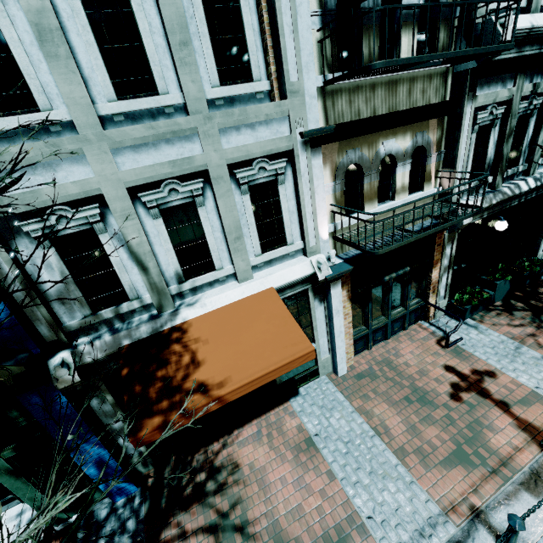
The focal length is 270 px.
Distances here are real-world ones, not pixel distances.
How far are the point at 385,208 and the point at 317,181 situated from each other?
218 centimetres

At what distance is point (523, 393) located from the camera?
6.34m

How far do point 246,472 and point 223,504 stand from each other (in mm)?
688

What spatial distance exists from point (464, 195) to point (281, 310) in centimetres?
633

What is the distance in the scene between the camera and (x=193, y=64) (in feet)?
13.6

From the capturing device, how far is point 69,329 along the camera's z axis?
4566 mm

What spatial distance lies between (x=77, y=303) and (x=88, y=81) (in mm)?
3352

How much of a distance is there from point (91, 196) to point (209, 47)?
297cm

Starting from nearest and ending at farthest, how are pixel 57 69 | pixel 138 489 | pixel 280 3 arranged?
1. pixel 57 69
2. pixel 280 3
3. pixel 138 489

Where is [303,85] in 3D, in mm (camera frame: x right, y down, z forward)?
(541, -3167, 4617)

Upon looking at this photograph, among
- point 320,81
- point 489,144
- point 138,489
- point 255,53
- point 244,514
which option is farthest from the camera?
point 489,144

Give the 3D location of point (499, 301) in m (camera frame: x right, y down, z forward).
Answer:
(7.65, 1.01, 9.12)

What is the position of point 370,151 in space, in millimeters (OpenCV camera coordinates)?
(2163, -2627, 5941)

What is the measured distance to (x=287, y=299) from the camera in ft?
20.4

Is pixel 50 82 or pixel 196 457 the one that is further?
pixel 196 457

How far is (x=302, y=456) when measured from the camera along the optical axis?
235 inches

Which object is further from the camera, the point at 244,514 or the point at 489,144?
the point at 489,144

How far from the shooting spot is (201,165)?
14.5ft

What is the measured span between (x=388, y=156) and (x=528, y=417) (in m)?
6.51

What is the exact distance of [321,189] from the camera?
220 inches

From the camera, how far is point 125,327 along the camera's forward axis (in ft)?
15.9

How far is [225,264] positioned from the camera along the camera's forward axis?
17.8ft

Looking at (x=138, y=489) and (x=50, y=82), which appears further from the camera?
(x=138, y=489)
